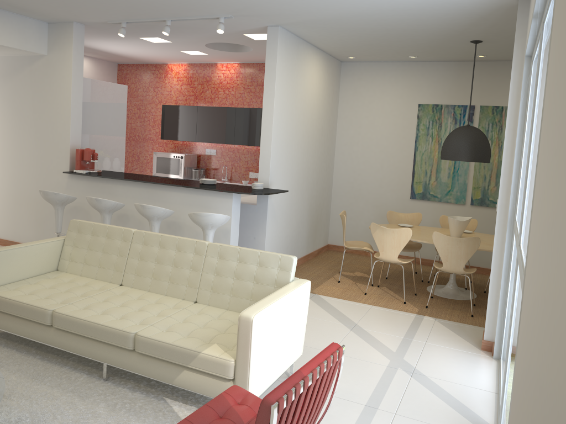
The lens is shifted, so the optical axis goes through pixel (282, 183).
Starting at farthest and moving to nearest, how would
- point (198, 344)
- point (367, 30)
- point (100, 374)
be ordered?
point (367, 30), point (100, 374), point (198, 344)

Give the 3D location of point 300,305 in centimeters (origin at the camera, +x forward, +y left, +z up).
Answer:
(367, -13, -92)

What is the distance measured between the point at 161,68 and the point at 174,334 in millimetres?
7352

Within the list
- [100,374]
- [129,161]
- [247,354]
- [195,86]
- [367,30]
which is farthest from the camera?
[129,161]

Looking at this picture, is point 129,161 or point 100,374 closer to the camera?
point 100,374

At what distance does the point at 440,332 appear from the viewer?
4911mm

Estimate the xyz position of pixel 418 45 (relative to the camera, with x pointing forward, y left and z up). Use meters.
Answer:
(6.53, -1.80, 1.84)

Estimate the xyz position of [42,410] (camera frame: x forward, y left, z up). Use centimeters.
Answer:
(309, 152, -144)

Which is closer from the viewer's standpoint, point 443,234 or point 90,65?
point 443,234

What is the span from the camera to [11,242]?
714cm

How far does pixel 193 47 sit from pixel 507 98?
485cm

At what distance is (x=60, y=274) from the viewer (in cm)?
450

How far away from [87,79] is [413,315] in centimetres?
537

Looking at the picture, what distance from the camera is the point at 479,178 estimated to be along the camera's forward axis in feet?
24.1

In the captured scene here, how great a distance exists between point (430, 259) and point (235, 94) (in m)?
4.49

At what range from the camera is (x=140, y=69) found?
32.5 ft

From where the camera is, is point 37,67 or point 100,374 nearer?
point 100,374

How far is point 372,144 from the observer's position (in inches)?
316

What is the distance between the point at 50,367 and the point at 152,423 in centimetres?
111

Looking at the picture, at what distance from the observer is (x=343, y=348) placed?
244cm

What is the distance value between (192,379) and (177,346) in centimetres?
22

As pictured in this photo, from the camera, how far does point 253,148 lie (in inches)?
352

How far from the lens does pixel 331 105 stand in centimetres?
792
